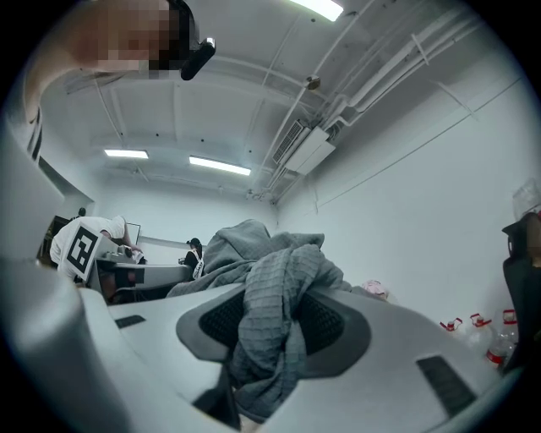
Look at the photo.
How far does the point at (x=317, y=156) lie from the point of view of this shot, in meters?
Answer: Approx. 2.076 m.
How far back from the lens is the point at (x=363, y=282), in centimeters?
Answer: Approx. 132.1 cm.
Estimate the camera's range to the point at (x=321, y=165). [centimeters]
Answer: Approx. 248.5 cm.
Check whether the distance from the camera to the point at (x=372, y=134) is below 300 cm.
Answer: Yep.
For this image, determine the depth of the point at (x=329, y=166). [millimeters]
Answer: Approx. 2259 mm.
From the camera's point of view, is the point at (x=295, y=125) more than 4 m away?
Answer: Nope.
